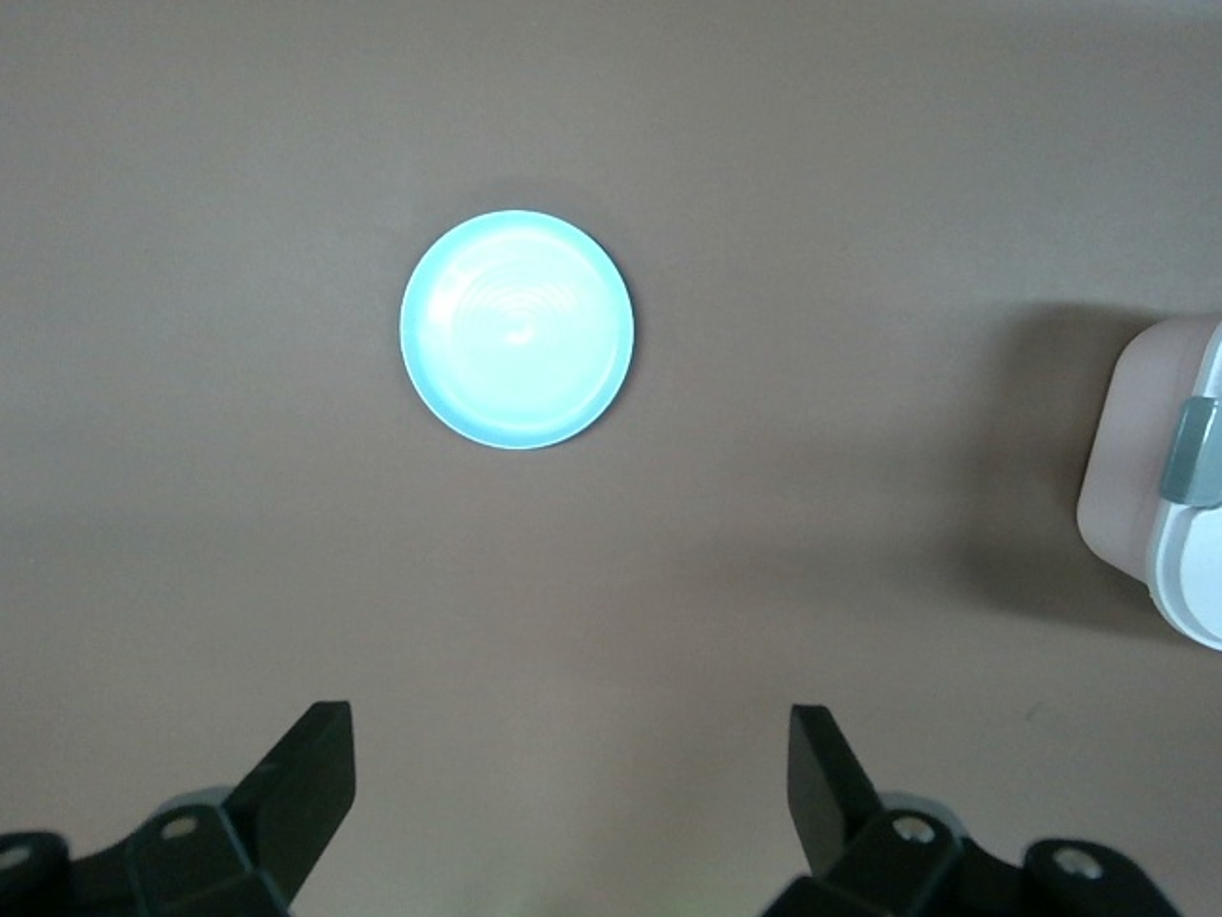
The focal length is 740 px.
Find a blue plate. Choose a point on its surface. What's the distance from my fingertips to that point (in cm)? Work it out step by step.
Where the fingertips would meet: pixel (570, 746), depth ≈ 16.4 cm
Blue plate: pixel (516, 325), depth ≈ 59.1 cm
Forward = object depth - fingertip depth = 59.1 - 16.4 = 42.7 cm
Right of the fingertips ≈ -7.0 cm
Down from the fingertips ≈ -17.5 cm
Straight-line distance = sqrt(forward^2 + right^2 + down^2) = sqrt(42.7^2 + (-7.0)^2 + (-17.5)^2) = 46.7 cm
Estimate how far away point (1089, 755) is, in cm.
63.0
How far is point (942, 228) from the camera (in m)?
0.57
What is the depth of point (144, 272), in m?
0.61
